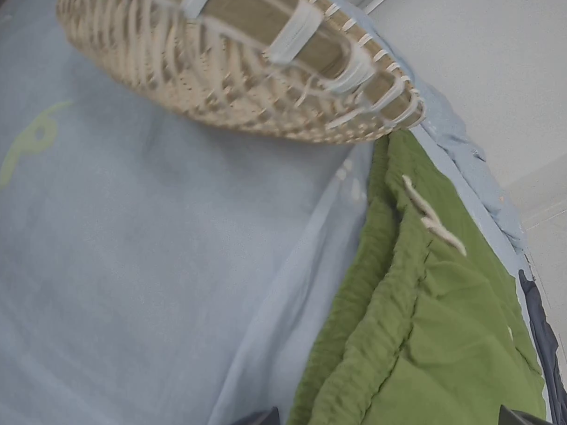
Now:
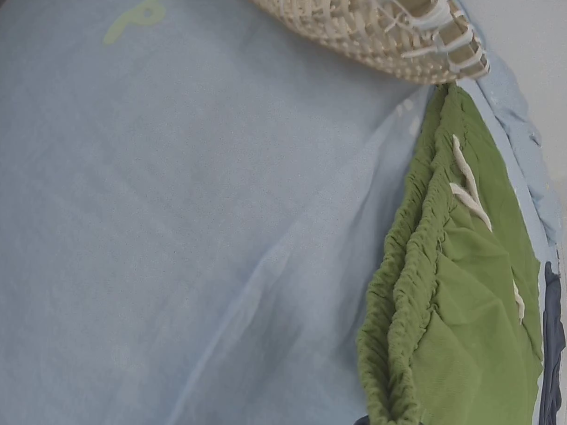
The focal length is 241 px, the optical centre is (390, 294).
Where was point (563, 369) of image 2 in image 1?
[563, 369]
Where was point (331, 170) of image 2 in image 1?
[272, 281]
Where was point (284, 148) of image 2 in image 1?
[213, 274]
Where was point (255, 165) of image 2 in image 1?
[184, 307]
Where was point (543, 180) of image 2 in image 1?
[495, 194]
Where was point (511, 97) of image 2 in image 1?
[448, 122]
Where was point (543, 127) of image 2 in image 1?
[483, 141]
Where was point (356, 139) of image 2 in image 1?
[295, 231]
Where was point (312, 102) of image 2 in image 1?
[236, 202]
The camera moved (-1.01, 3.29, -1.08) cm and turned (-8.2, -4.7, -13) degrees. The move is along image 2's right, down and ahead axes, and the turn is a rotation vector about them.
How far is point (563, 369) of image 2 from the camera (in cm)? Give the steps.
Match in image 1: (563, 369)
Lens distortion: too large to triangulate
Depth by eye ≈ 85.3 cm
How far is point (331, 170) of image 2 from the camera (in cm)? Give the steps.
Match in image 1: (272, 281)
Lens distortion: too large to triangulate
Depth by eye ≈ 11.7 cm
